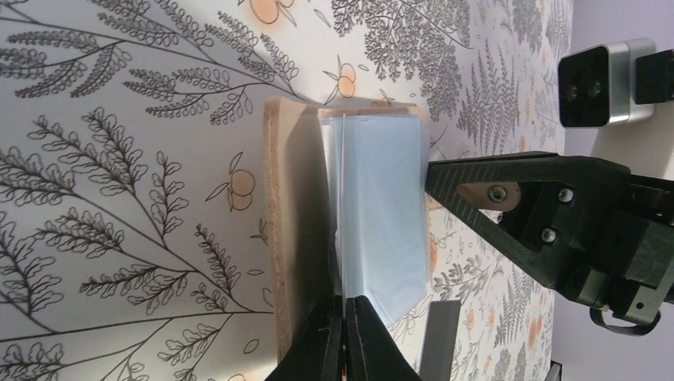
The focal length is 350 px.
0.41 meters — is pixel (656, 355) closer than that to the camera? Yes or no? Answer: No
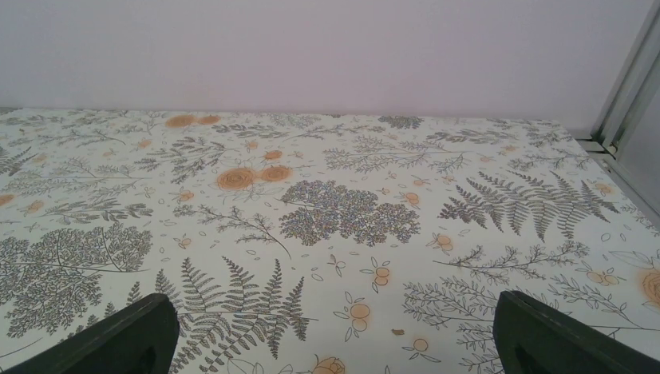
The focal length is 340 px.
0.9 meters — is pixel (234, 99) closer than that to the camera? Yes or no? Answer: Yes
